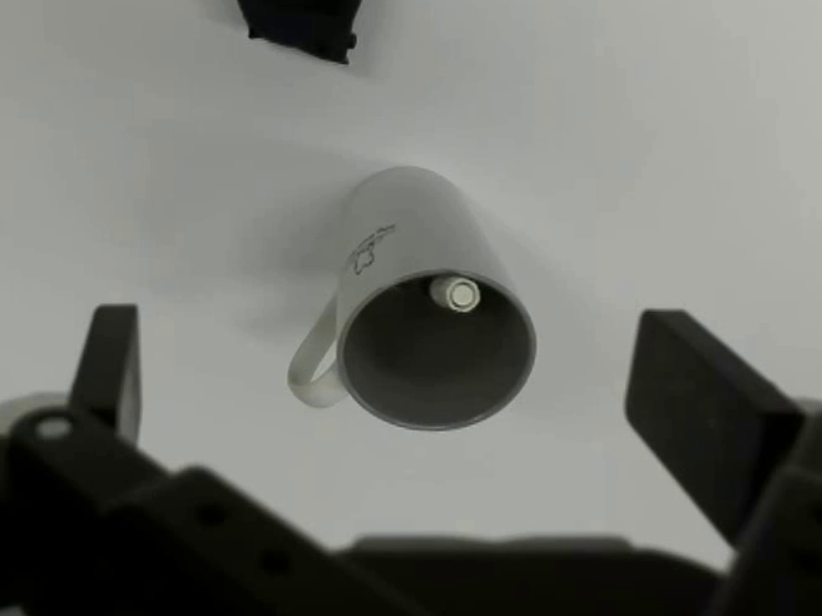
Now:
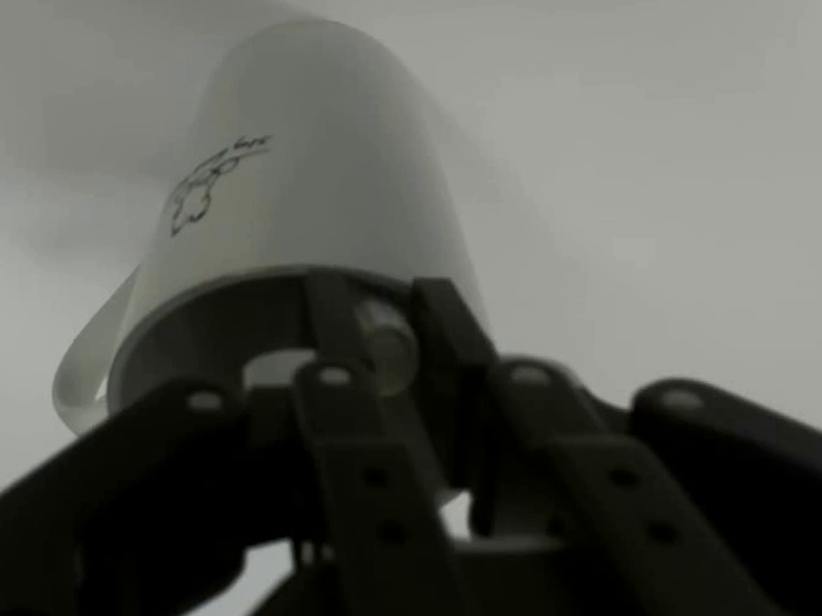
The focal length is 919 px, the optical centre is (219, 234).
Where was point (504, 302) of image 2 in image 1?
[542, 324]
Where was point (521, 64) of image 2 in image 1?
[521, 175]
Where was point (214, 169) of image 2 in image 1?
[370, 243]
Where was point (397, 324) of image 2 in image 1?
[474, 289]
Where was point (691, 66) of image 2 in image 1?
[618, 163]
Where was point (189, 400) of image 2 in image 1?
on the gripper
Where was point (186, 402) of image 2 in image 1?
on the gripper
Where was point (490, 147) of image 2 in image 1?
[513, 225]
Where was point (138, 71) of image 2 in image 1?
[302, 209]
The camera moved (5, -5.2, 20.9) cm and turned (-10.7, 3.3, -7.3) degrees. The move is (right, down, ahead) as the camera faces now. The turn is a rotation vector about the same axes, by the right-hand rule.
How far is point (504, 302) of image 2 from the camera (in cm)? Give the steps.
In image 1: (542, 324)
Lens distortion: small
Corrected for the turn = (542, 324) rotated by (10.7, -3.3, 7.3) degrees = (479, 188)
Shift in y = 188 - 302 = -114 px
Pixels from centre = 188 - 234 = -46 px
Depth = (focal length · move down - pixels from centre · move ahead) / shift = (919 · (-5.2) - (-46) · 20.9) / (-114) = (-4778.8 - (-961.4)) / (-114) = -3817.4 / (-114) = 33.5 cm
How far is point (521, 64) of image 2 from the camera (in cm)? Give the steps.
In image 1: (521, 175)
Lens distortion: small
Corrected for the turn = (521, 175) rotated by (10.7, -3.3, 7.3) degrees = (486, 38)
Shift in x = 486 - 521 = -35 px
Pixels from centre = 486 - 219 = 267 px
Depth = (focal length · move right - pixels from centre · move ahead) / shift = (919 · 5 - 267 · 20.9) / (-35) = (4595 - 5580.3) / (-35) = -985.3 / (-35) = 28.2 cm
